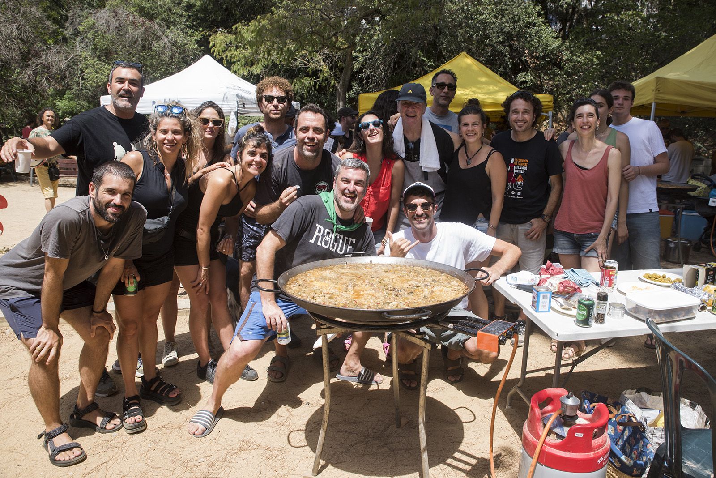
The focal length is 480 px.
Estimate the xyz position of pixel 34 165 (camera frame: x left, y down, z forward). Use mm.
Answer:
(2311, -522, 3436)

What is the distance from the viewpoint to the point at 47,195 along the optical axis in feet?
26.9

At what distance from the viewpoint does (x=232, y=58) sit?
53.2 feet

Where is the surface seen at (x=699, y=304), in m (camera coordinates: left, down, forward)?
(-1.86, 0.36, 2.62)

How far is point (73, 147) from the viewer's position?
3.20m

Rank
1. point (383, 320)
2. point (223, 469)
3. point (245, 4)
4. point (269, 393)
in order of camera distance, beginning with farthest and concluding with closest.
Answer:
point (245, 4) > point (269, 393) > point (223, 469) > point (383, 320)

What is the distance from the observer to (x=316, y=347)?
3930 mm

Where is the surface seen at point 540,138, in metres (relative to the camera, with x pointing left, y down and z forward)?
(-1.51, -0.83, 3.99)

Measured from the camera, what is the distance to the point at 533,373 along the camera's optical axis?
12.4 ft

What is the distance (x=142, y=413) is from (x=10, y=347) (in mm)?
1890

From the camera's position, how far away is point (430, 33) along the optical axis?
1602cm

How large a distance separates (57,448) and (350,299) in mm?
1888

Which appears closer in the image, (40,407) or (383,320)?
(383,320)

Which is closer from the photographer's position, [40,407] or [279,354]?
[40,407]

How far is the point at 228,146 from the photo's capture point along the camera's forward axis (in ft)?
14.4

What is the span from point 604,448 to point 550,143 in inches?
99.9

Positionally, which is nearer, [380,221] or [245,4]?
[380,221]

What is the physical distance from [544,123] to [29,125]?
15.5 m

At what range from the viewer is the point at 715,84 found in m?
6.53

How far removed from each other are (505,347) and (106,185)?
336cm

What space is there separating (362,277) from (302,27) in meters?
11.3

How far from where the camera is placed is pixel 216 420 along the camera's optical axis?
312 cm

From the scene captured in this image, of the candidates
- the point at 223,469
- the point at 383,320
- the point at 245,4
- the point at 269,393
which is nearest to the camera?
the point at 383,320
